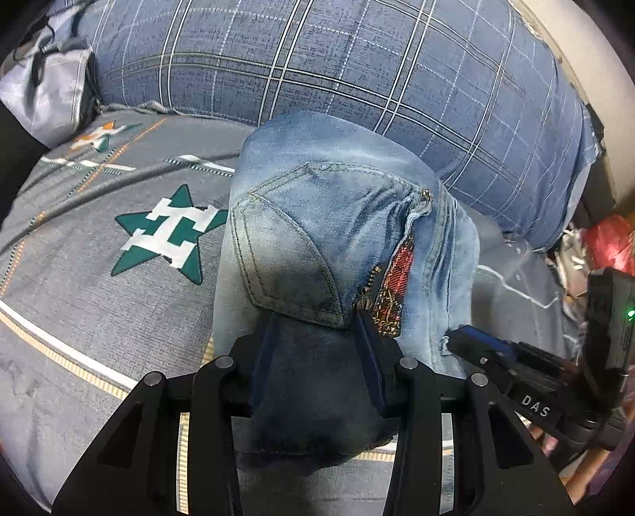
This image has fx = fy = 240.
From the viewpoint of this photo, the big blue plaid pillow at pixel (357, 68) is 23.4 centimeters away.
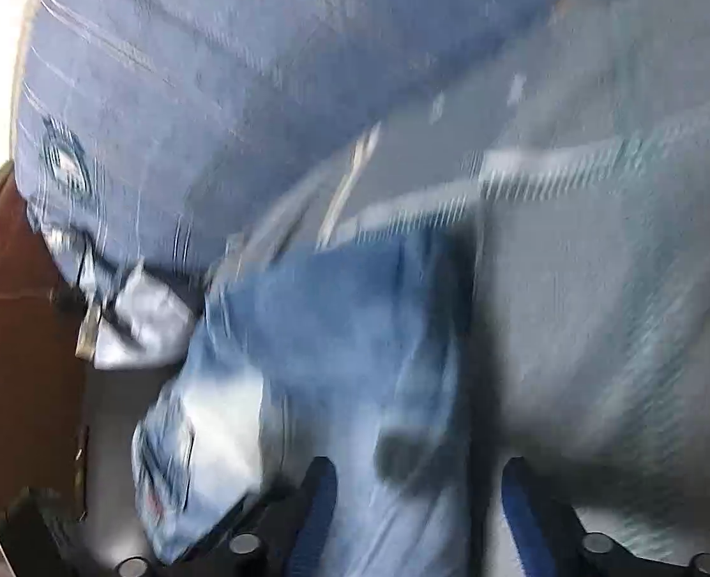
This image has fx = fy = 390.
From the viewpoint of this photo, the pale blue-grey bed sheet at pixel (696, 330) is 7.7 centimeters away.
